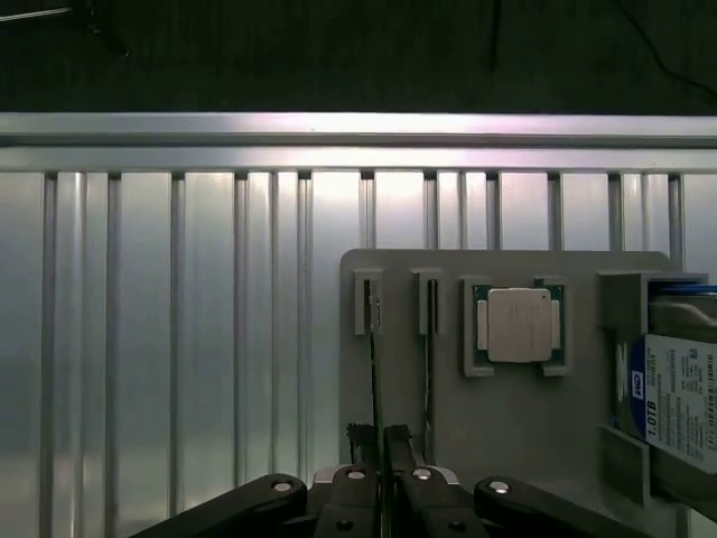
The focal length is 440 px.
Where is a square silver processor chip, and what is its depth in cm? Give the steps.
Position in the image: (519, 311)
Edges: (520, 288), (520, 362)
Size in the image = 362 - 288 = 74 px
Actual size ~ 4.3 cm
Depth = focal length * actual size / size in the image = 440 * 4.3 / 74 = 25.6 cm
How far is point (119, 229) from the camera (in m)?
0.276
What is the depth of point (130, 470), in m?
0.269
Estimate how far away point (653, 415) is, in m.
0.232
